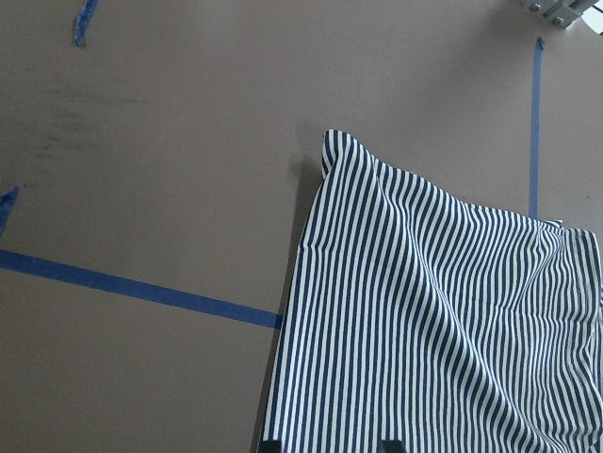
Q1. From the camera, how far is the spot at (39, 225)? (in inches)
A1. 10.1 inches

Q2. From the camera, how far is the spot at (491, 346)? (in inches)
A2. 13.7 inches

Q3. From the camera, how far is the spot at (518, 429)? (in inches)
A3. 13.0 inches

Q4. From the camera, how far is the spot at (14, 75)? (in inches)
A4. 10.7 inches

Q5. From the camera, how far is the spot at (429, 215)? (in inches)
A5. 13.6 inches

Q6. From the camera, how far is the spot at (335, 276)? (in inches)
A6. 12.4 inches

